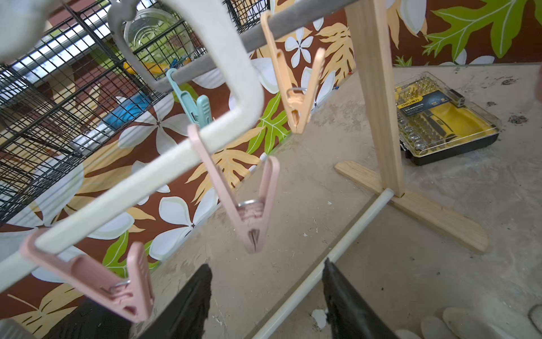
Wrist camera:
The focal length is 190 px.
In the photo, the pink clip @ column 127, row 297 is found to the left of the gripper.
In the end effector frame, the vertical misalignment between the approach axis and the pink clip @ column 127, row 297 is 1.5 centimeters down.
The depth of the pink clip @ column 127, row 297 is 10.0 centimeters.
